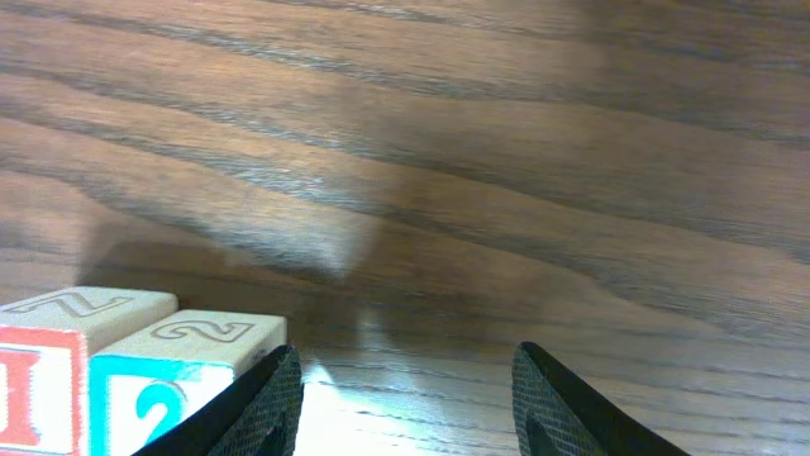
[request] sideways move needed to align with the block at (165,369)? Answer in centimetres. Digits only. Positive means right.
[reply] -4.6
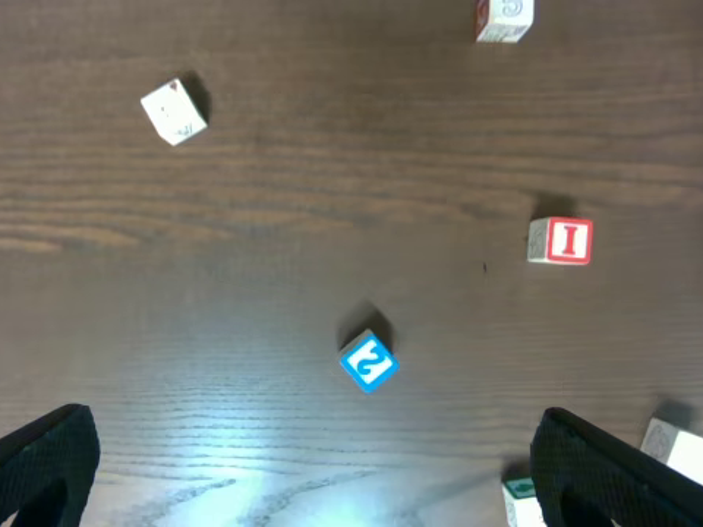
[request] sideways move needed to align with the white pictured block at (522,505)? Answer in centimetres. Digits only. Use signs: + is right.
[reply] 14.4
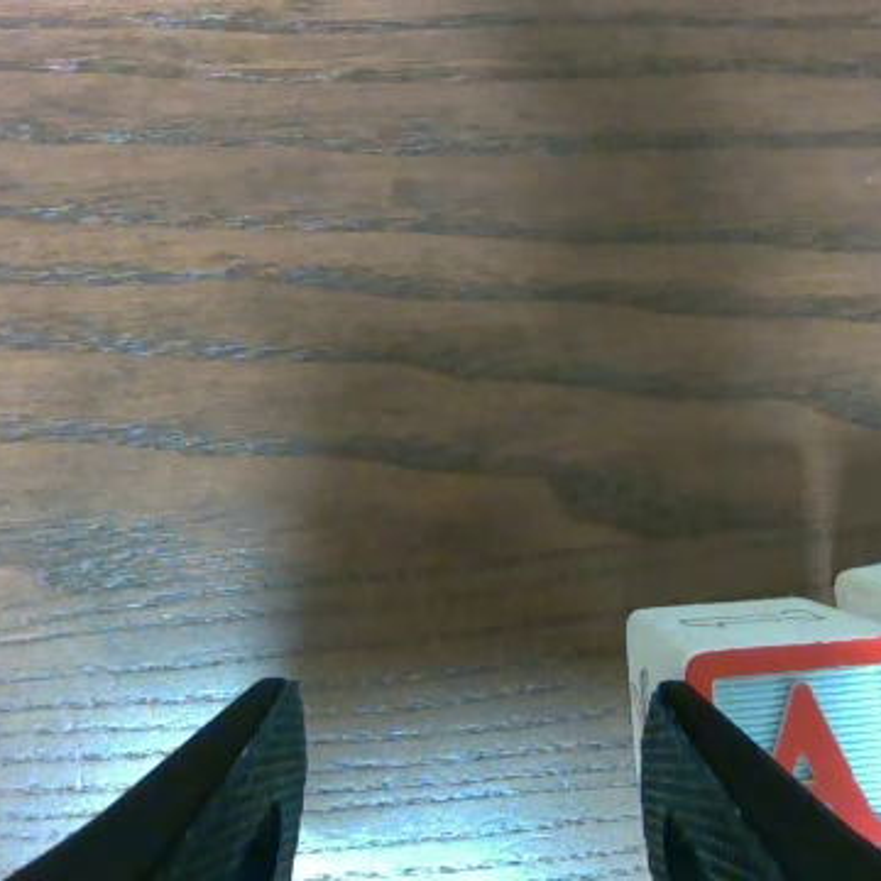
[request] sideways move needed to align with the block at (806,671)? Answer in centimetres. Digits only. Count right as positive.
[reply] 4.1
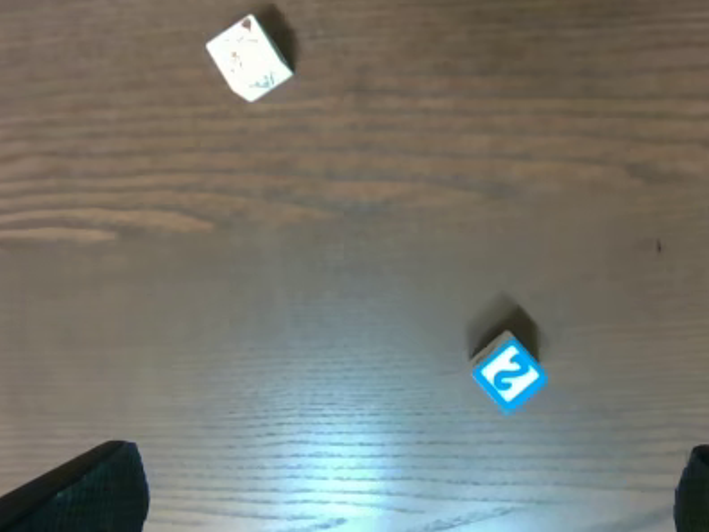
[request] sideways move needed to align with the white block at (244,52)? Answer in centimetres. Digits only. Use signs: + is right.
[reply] -8.6
